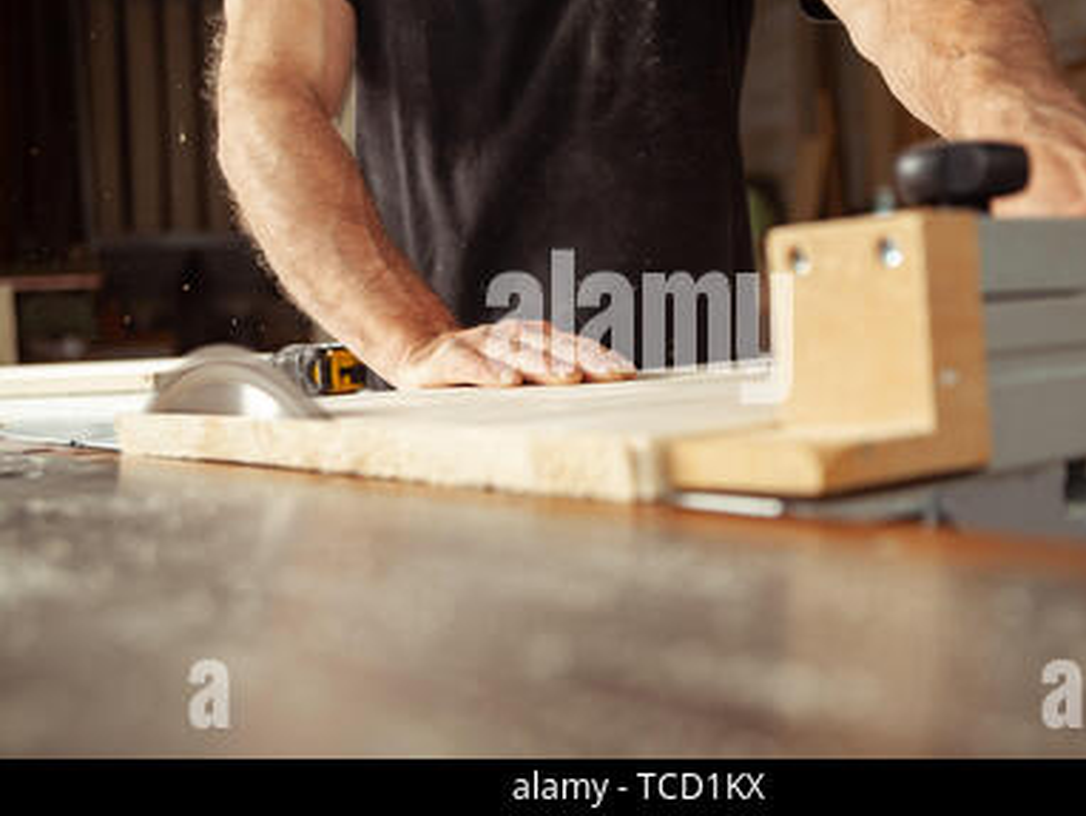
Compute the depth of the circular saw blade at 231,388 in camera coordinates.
I'd estimate 4.8 feet.

